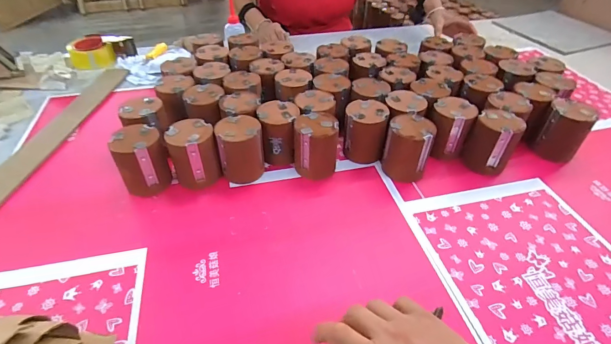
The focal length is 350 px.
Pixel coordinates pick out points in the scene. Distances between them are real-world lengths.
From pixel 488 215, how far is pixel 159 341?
52.8 cm

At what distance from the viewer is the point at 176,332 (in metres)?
0.44

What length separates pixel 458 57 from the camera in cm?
79.6

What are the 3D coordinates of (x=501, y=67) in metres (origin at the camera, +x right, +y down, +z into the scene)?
(0.431, -0.229, 0.760)

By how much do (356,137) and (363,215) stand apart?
5.74 inches

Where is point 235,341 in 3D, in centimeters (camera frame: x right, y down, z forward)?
(-8.8, 21.3, 43.4)

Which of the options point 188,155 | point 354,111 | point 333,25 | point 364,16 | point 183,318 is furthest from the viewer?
point 364,16

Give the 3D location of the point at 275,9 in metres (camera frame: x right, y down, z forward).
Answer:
(-0.101, -0.543, 1.155)

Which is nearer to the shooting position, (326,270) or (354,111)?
(326,270)

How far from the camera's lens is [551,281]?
0.49 metres

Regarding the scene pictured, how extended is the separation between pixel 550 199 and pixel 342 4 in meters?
0.85

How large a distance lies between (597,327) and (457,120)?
35.7 cm

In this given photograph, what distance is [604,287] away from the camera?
0.48 m

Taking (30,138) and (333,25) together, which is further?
(333,25)

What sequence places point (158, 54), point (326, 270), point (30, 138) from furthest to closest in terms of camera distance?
point (158, 54) > point (30, 138) > point (326, 270)

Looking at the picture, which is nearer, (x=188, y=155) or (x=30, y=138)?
(x=188, y=155)

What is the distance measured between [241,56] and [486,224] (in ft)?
1.98

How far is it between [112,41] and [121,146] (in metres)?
0.56

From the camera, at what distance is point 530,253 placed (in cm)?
52.4

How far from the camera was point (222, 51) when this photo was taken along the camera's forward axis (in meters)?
0.81

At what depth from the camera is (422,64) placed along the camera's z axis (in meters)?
0.78

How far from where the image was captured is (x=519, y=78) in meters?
0.76

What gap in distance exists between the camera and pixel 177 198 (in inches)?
23.80
